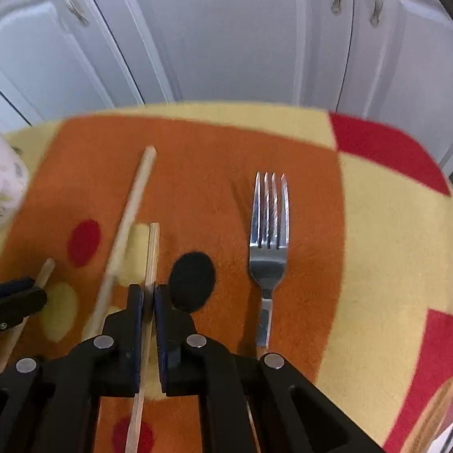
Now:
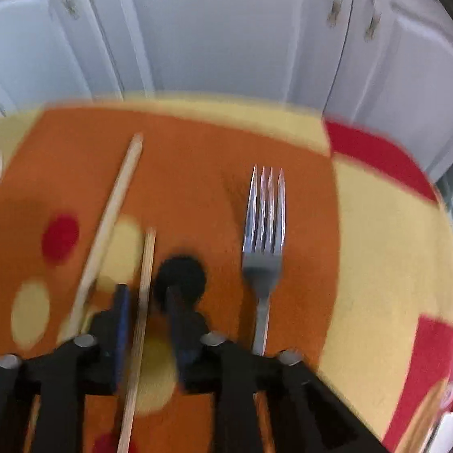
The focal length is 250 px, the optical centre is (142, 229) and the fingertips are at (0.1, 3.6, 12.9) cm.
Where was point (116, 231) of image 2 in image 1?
[135, 234]
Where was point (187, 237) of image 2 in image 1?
[198, 237]
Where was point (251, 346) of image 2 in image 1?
[255, 342]
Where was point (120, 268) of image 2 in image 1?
[138, 268]
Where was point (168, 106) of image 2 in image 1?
[178, 110]
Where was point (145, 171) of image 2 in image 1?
[159, 176]
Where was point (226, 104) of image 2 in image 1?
[233, 105]
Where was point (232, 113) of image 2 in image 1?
[239, 114]
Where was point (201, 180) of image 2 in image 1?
[210, 182]
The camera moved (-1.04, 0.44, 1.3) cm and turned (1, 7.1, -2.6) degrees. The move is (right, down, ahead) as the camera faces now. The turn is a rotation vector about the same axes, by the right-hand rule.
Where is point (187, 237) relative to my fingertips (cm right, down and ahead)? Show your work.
Same point in image 1: (198, 237)
Lens distortion: small
Corrected for the turn = (198, 237) rotated by (-1, -7.1, 2.6) degrees = (166, 243)
Parallax in x = 166 - 187 = -21 px
Pixels from centre = 166 - 142 = 24 px
Depth = (focal length × move right - pixels from centre × move ahead) / parallax = (250 × (-1.04) - 24 × 1.3) / (-21) = (-260 - 31.2) / (-21) = -291.2 / (-21) = 13.9 cm
Right of the camera = (x - centre x) × depth / focal length = (187 - 142) × 13.9 / 250 = 2.5 cm
Down from the camera = (y - centre y) × depth / focal length = (237 - 229) × 13.9 / 250 = 0.4 cm
From the fingertips = (right, down, depth) - fingertips = (2.5, 0.4, 13.9) - (0.1, 3.6, 12.9) = (2.4, -3.2, 1.0) cm
Between the fingers? no
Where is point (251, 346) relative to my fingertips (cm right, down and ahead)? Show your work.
Same point in image 1: (255, 342)
Lens distortion: large, but it has little effect on this depth
Corrected for the turn = (255, 342) rotated by (-1, -7.1, 2.6) degrees = (215, 346)
Parallax in x = 215 - 251 = -36 px
Pixels from centre = 215 - 142 = 73 px
Depth = (focal length × move right - pixels from centre × move ahead) / parallax = (250 × (-1.04) - 73 × 1.3) / (-36) = (-260 - 94.9) / (-36) = -354.9 / (-36) = 9.9 cm
Right of the camera ≈ 5.1 cm
Down from the camera ≈ 5.4 cm
From the fingertips = (right, down, depth) - fingertips = (5.1, 5.4, 9.9) - (0.1, 3.6, 12.9) = (5.0, 1.8, -3.0) cm
Between the fingers? maybe
